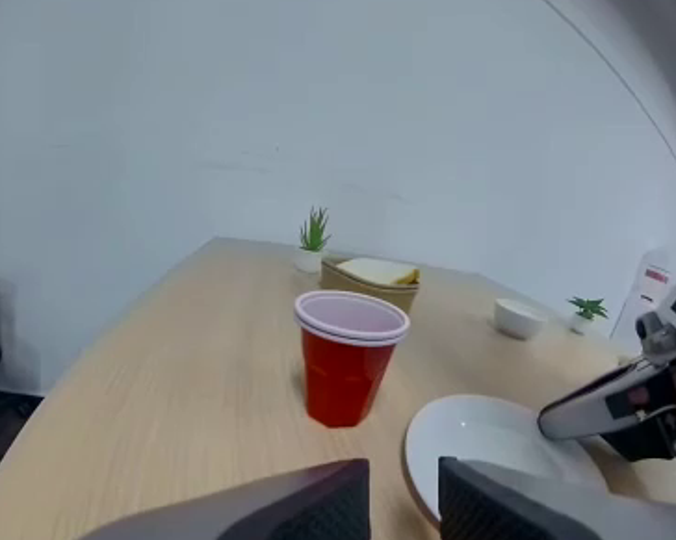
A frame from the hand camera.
Measure how far the surface at (249, 242) and the surface at (468, 71) are from each other.
39.4 inches

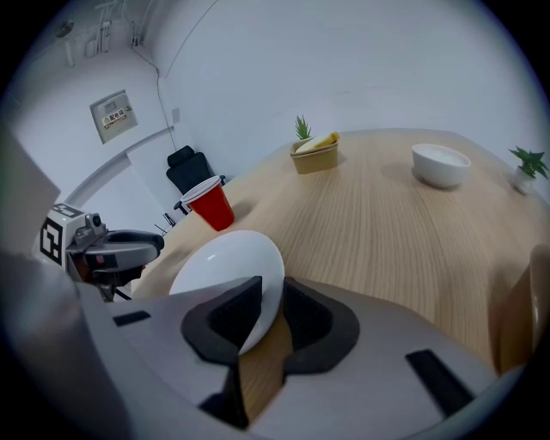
Measure how far the surface at (303, 184) and the surface at (176, 176) are from each other.
67.6 inches

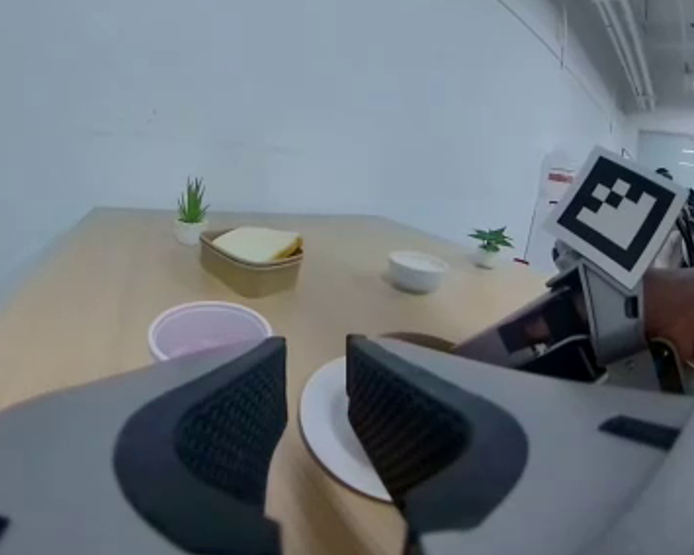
Measure how far the surface at (313, 411) and the surface at (130, 51) are from each other.
38.7 inches

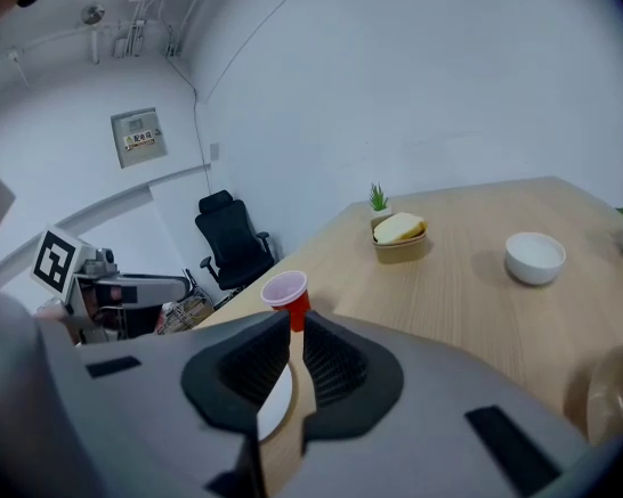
Measure how far the surface at (350, 293) and the surface at (159, 226) are from each other.
72.9 inches

